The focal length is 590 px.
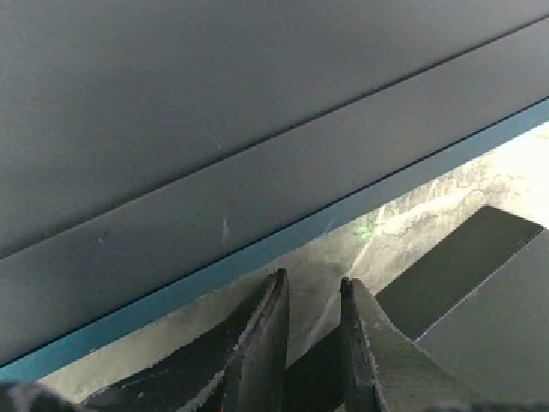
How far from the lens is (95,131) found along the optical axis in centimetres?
8.9

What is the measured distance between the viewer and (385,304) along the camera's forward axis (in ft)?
0.518

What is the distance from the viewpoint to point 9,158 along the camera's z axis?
0.086 meters

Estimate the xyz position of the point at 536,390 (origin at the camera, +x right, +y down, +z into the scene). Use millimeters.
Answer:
(75, 53, 160)

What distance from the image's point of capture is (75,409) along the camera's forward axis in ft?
0.123

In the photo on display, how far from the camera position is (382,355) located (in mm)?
92

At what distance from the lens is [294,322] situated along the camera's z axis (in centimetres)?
15.7

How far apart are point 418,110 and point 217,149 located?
1.48 inches

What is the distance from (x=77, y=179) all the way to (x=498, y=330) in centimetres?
11.3

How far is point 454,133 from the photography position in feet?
0.357

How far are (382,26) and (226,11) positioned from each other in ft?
0.089

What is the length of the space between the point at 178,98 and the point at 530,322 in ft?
0.377

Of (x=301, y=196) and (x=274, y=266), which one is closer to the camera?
(x=301, y=196)

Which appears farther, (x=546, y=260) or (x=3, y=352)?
(x=546, y=260)

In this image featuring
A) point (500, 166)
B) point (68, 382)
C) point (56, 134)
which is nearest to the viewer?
point (56, 134)

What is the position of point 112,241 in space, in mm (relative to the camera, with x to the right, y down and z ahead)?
(-25, 5, 94)

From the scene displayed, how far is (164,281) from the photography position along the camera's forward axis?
0.321 feet

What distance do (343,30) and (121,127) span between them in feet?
0.128

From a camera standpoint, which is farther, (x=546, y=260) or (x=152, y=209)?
(x=546, y=260)

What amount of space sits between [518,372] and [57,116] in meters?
0.133

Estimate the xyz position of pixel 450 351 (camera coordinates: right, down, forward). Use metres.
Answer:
(0.045, 0.037, 0.145)

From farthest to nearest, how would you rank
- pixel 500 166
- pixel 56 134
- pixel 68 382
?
pixel 500 166 → pixel 68 382 → pixel 56 134

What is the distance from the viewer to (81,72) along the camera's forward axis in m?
0.087
